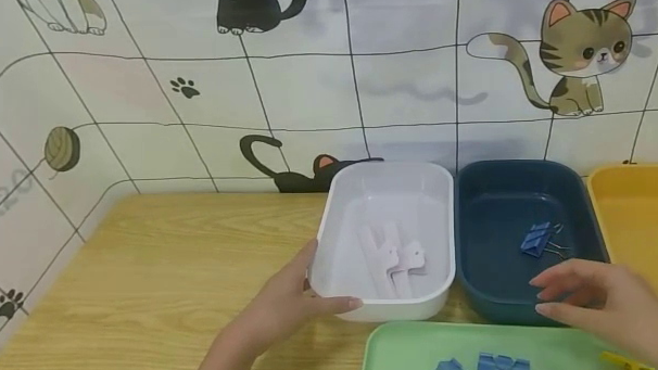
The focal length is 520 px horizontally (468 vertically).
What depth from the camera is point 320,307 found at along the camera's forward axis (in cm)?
52.6

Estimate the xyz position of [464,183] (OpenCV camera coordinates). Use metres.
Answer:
(0.186, -0.001, 0.691)

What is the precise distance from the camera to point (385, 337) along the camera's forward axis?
22.25 inches

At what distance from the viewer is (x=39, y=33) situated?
0.623 metres

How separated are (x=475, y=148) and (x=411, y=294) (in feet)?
0.738

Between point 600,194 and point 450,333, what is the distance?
281mm

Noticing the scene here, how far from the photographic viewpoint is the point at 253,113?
655mm

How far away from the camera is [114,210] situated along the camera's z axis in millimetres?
806

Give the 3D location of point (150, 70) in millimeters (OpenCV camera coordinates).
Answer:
(-204, -149, 623)

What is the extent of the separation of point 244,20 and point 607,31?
1.296ft

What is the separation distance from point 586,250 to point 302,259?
32.7 centimetres

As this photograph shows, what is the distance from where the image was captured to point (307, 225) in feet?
2.423

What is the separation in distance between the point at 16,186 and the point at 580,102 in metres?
0.658

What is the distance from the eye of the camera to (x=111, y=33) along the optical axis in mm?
590

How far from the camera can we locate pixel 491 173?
0.683 meters

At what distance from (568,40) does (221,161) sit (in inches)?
19.14

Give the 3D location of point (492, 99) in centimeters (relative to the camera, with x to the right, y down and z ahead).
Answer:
(19.6, -11.4, 59.5)

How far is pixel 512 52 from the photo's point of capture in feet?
1.809
